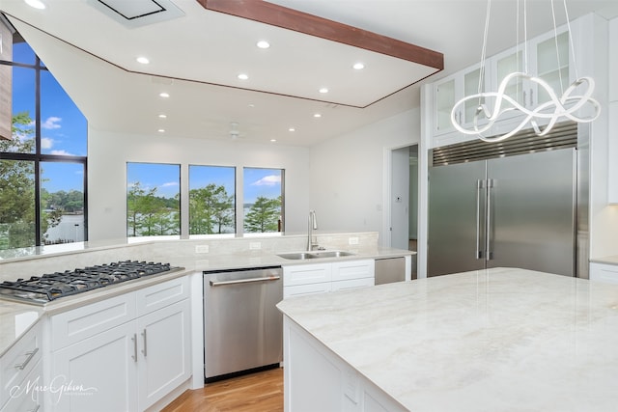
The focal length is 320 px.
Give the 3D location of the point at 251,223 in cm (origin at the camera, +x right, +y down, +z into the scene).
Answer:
(-134, 40, 746)

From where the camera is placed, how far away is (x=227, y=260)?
101 inches

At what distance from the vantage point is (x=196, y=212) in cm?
694

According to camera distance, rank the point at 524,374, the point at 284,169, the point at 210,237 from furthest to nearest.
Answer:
the point at 284,169, the point at 210,237, the point at 524,374

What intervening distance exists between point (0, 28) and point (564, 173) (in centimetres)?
621

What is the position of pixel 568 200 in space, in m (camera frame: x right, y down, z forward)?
(1.90, -0.04, 2.35)

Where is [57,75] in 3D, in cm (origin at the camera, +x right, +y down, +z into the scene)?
(-274, -142, 350)

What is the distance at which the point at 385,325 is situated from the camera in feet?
3.57

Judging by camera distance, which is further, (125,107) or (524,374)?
(125,107)

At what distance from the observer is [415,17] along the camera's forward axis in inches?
91.6

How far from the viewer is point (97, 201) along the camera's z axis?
239 inches

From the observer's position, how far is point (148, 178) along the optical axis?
662cm

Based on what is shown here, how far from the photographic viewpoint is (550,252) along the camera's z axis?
244 centimetres

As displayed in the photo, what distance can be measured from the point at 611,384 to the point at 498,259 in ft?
7.55

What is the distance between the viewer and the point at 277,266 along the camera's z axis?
2.49 m

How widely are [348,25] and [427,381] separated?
233 cm

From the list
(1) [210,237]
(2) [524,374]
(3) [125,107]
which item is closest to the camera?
(2) [524,374]

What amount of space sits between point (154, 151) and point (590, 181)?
6728 millimetres

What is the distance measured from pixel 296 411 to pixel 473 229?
2.44 metres

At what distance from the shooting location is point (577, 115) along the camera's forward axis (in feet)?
7.59

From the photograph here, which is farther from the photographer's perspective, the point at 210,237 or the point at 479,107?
the point at 210,237

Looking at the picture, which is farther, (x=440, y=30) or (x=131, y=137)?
(x=131, y=137)

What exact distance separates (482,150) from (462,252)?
0.99m
